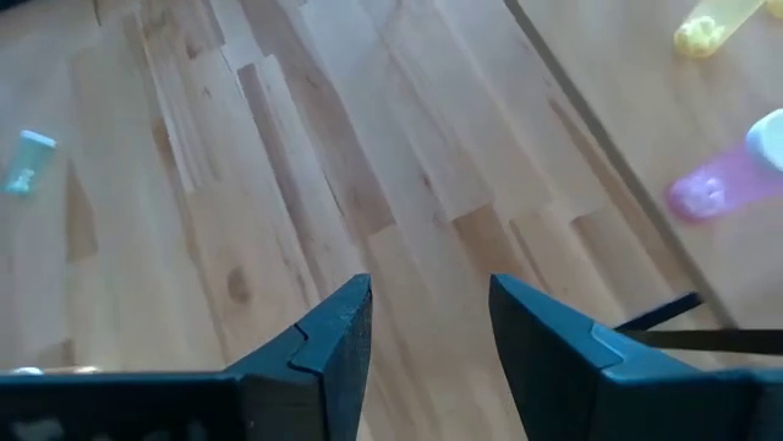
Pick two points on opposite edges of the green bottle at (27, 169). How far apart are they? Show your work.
Real size: about 6.4 cm
Edge pixels: (18, 195), (40, 135)
Size in pixels = sqrt((40 - 18)^2 + (195 - 135)^2) = 64 px
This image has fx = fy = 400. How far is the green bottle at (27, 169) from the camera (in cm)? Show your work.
Distance from the camera = focal length * real size / size in pixels = 400 * 6.4 / 64 = 40.0 cm
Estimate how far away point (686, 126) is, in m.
0.203
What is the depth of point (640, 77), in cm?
21.4
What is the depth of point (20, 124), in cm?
42.2
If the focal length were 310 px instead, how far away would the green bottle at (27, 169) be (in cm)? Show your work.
Distance from the camera = focal length * real size / size in pixels = 310 * 6.4 / 64 = 31.0 cm
